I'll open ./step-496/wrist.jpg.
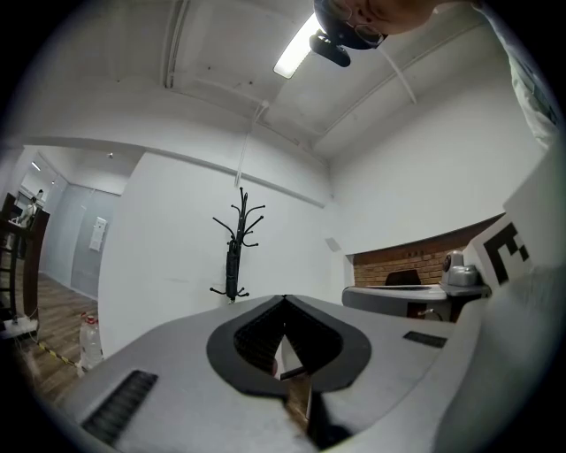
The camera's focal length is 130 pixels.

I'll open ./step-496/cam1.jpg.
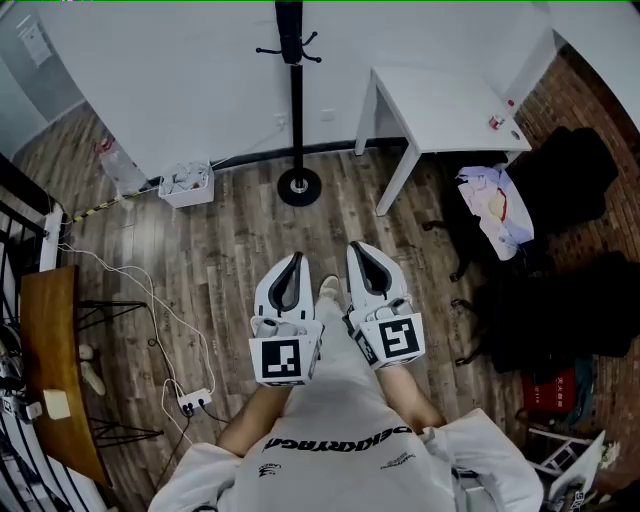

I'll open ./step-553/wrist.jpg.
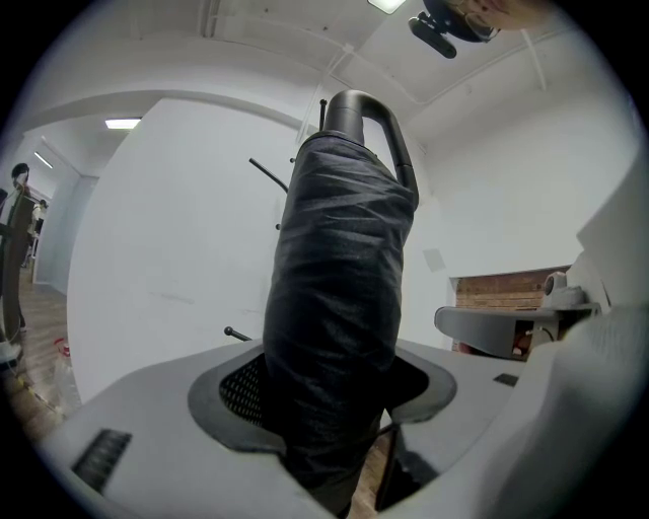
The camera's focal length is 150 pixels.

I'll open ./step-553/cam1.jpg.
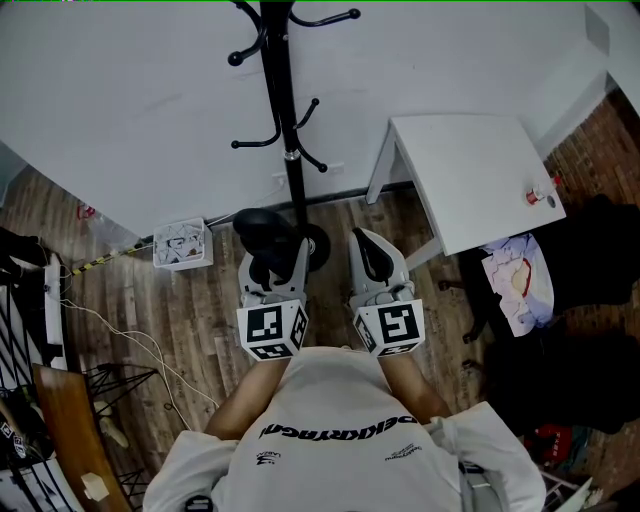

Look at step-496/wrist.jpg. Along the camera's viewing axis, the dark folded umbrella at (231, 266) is 0.78 m out.
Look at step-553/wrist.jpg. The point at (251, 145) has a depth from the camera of 0.69 m.
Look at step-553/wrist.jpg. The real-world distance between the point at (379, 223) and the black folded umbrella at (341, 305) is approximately 0.04 m.
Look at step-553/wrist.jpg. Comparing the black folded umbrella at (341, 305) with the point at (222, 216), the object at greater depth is the point at (222, 216).
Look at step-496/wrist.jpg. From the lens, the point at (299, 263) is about 1.53 m away.
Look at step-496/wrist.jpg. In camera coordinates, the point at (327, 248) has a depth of 1.87 m.
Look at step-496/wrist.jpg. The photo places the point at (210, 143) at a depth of 1.31 m.
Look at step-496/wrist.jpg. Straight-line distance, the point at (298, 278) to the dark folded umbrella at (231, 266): 0.91 m.
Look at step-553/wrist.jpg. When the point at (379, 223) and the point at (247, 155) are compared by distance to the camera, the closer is the point at (379, 223).
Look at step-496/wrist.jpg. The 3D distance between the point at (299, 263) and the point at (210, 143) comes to 1.77 m.
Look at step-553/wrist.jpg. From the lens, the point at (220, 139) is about 0.61 m away.
